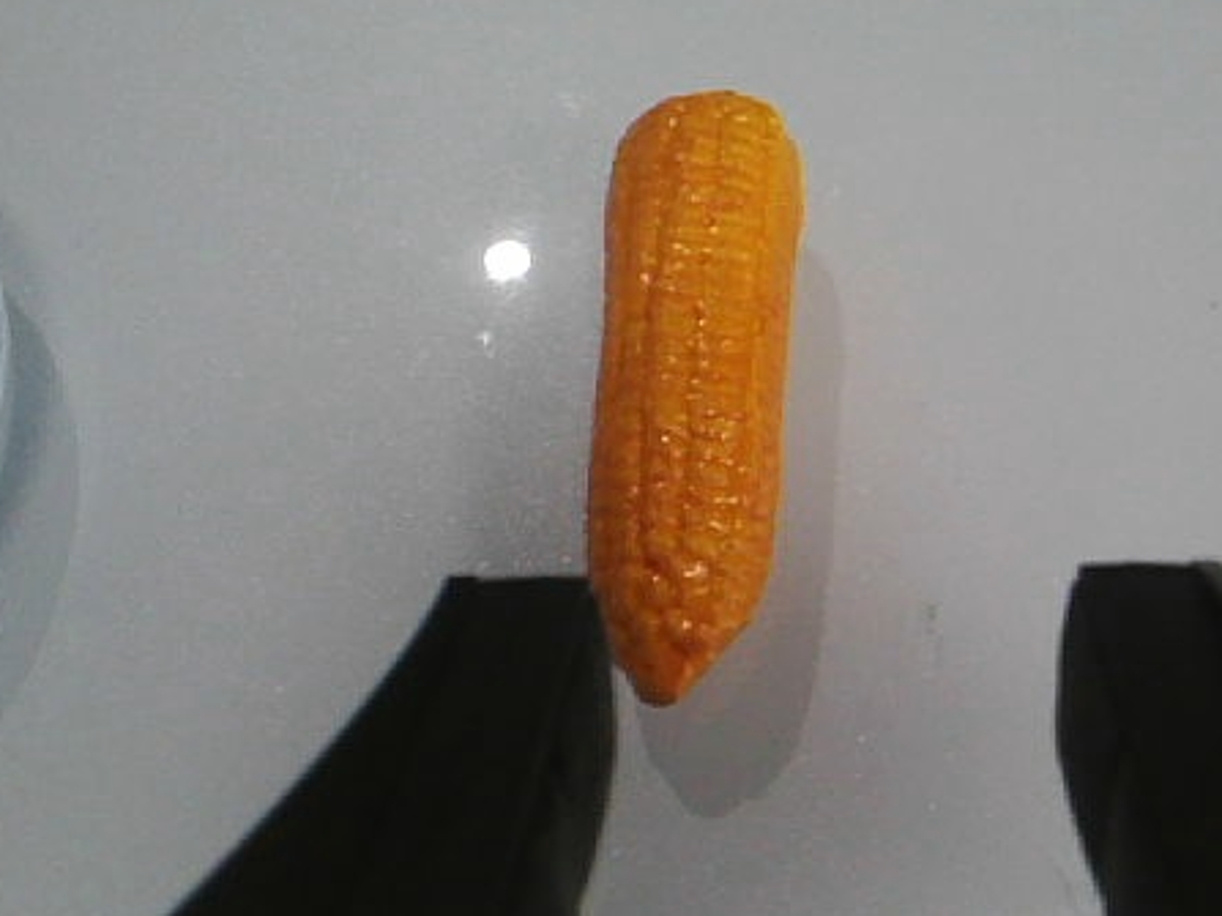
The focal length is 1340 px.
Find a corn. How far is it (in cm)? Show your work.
Location: (706, 211)
Edges: (671, 702), (713, 94)
Size in pixels = √((713 − 671)² + (702 − 94)²) = 609 px
Physical size ≈ 13.2 cm
Depth = focal length × physical size ÷ size in pixels = 1340 × 13.2 ÷ 609 = 29.0 cm
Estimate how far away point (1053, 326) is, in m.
0.326
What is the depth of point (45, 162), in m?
0.347
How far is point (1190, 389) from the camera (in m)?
0.317
